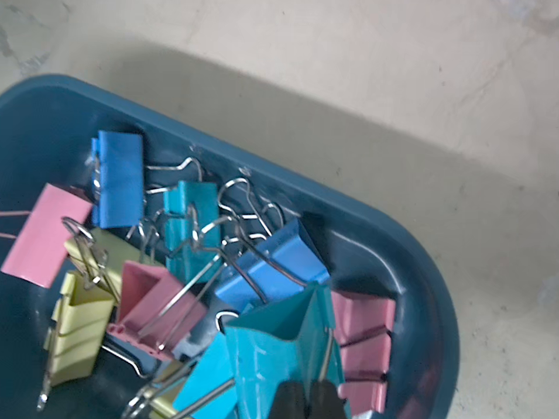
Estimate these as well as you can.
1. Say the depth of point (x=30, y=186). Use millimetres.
~237mm
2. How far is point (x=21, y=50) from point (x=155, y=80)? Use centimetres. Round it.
~11cm
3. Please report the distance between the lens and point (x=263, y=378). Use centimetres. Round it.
~10cm
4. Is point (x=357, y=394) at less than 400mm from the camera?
yes
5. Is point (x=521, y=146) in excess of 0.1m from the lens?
yes
